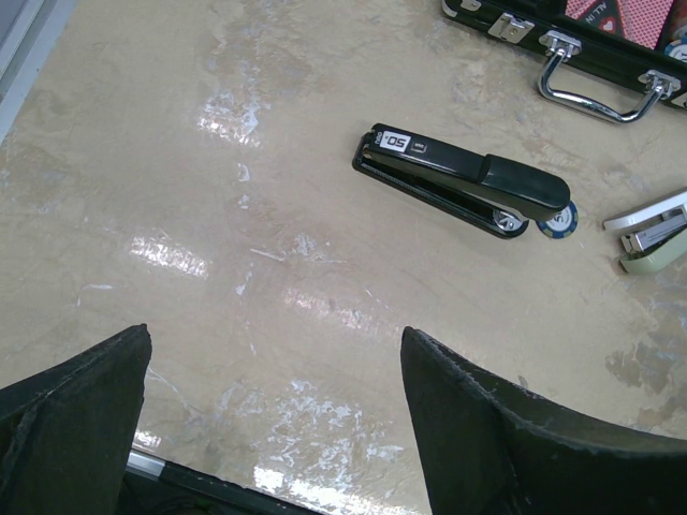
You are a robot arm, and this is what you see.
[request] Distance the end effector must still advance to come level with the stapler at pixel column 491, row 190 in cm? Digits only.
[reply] 16.8
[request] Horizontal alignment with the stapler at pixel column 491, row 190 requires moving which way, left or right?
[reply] right
